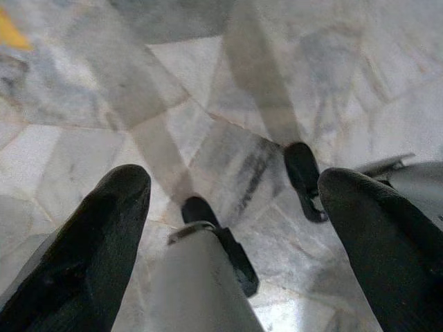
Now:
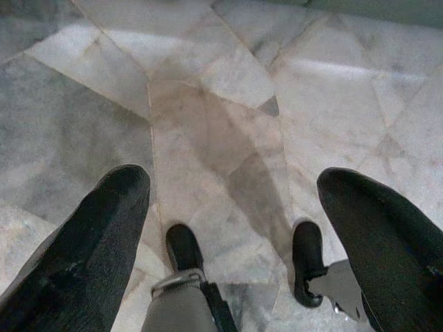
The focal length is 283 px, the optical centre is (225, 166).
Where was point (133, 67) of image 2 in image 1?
out of view
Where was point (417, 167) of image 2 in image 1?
out of view
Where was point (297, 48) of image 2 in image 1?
out of view
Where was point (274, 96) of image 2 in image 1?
out of view
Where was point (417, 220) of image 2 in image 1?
on the gripper
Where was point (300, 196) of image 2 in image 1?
[360, 85]
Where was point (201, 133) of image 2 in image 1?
out of view
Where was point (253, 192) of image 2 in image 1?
[318, 62]
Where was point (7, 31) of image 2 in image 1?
out of view
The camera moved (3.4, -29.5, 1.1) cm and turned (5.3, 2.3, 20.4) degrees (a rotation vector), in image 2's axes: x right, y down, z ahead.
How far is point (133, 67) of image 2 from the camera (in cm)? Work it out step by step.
Match in image 1: out of view, so can't triangulate
Depth by eye ≈ 66.5 cm
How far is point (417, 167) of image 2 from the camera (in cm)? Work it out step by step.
Match in image 1: out of view, so can't triangulate
Depth by eye ≈ 73.8 cm
